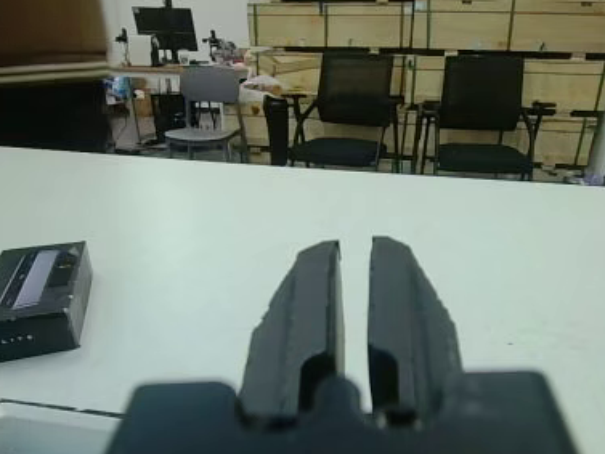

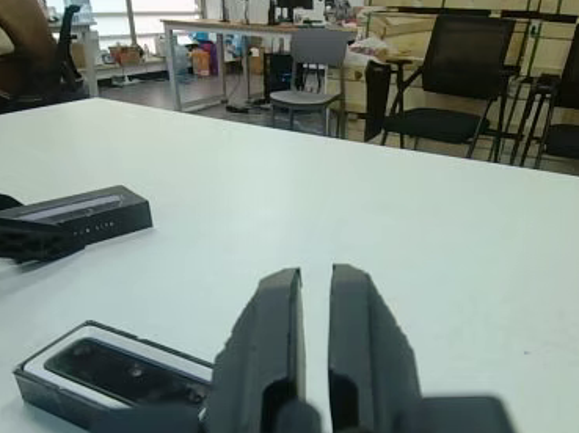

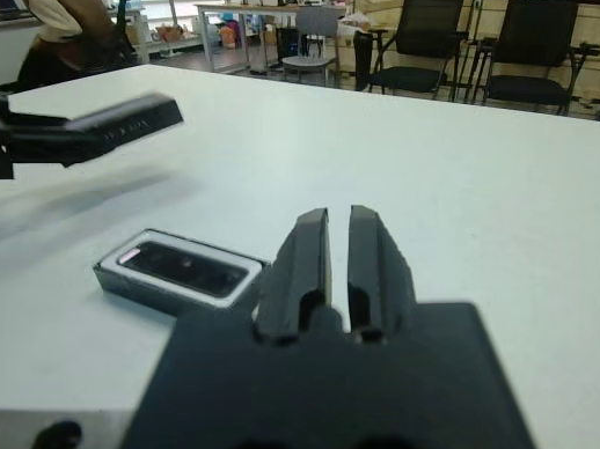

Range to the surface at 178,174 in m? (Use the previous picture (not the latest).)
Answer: 0.592
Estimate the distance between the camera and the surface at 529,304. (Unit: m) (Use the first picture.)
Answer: 0.324
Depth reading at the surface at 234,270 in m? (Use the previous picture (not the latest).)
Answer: 0.368
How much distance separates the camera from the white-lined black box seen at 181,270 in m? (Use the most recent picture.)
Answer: 0.231
